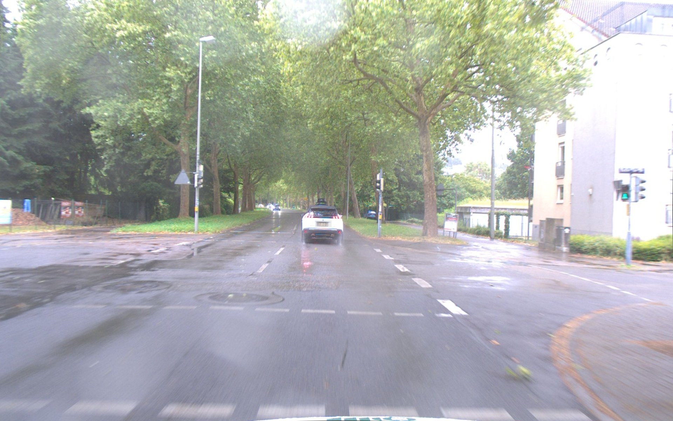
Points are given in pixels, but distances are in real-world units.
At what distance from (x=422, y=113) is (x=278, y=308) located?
2108cm

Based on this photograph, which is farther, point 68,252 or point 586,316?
point 68,252

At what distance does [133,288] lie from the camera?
10071 mm

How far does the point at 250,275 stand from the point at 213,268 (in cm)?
163

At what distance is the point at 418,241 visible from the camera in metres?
27.0

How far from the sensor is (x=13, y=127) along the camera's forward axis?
117 ft

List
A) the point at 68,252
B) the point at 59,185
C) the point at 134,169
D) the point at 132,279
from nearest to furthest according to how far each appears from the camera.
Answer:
the point at 132,279 → the point at 68,252 → the point at 59,185 → the point at 134,169

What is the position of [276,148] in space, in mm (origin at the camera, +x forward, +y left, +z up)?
(58498, 6837, 5792)

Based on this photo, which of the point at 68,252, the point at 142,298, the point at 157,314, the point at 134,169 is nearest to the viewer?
the point at 157,314

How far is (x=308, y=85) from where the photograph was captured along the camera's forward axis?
29762 millimetres

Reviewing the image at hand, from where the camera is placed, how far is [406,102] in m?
31.5

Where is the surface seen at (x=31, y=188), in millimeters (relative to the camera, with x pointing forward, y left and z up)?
(35243, 19373, 1116)

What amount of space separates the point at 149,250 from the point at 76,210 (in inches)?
892

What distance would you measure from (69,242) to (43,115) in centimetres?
2285

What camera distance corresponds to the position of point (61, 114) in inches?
1582

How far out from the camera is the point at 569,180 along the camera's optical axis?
37.0 meters

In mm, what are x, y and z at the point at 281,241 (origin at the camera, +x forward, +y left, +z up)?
(24219, 2594, -1388)

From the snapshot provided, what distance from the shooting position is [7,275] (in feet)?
37.7

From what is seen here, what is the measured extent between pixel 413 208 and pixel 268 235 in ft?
145

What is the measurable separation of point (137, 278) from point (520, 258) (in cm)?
1473

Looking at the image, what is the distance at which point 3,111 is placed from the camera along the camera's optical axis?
3415cm

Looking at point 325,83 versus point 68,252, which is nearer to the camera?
point 68,252
